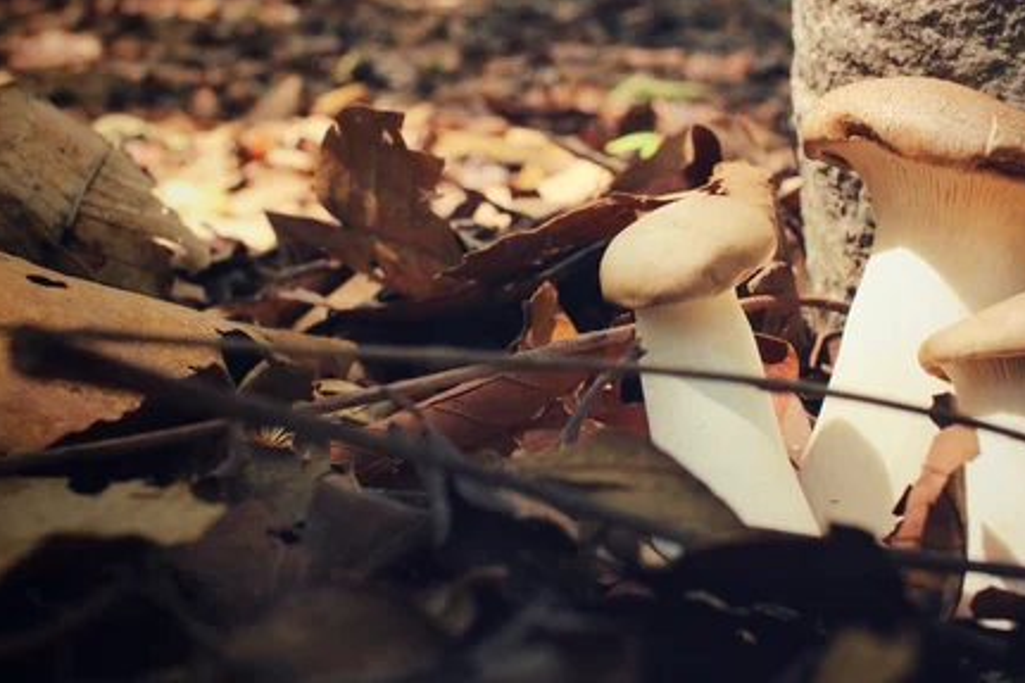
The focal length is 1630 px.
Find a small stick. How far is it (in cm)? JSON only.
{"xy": [476, 472], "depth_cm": 34.1}
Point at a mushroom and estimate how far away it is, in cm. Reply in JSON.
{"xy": [940, 255], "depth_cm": 46.0}
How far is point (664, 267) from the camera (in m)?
0.41
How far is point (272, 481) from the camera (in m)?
0.40
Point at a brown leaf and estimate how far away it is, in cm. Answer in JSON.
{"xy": [48, 196], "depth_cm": 54.0}
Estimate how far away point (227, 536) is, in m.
0.37
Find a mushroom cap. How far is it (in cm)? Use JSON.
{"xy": [978, 143], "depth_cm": 42.5}
